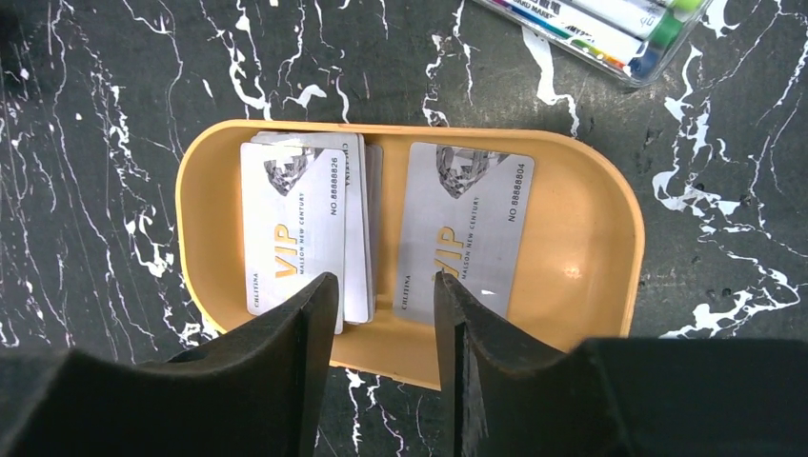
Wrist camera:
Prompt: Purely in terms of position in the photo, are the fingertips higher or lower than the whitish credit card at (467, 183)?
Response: In the photo, the fingertips appear lower than the whitish credit card at (467, 183).

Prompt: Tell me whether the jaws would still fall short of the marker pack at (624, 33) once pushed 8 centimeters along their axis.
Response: no

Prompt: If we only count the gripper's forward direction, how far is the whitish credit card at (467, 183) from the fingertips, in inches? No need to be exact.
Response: About 2 inches, forward only.

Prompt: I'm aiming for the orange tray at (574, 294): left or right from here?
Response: It's right for the orange tray at (574, 294).

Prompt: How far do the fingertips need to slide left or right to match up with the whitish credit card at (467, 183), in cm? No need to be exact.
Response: Close to 4 centimeters to the right.

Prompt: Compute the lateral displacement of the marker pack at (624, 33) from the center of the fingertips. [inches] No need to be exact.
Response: 3 inches to the right.

